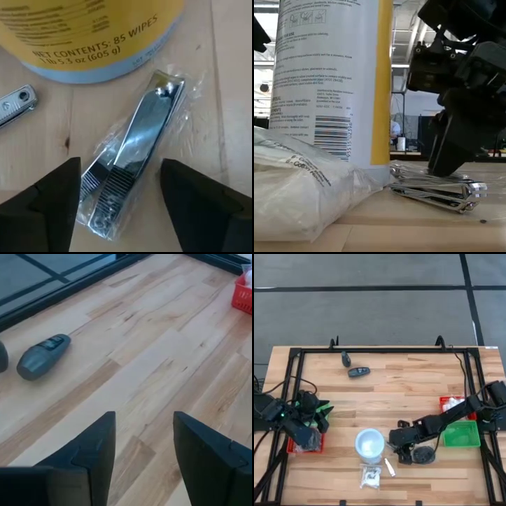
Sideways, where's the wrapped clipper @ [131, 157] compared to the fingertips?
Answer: Right 3 mm.
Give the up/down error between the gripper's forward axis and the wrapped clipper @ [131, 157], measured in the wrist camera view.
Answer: Up 9 mm.
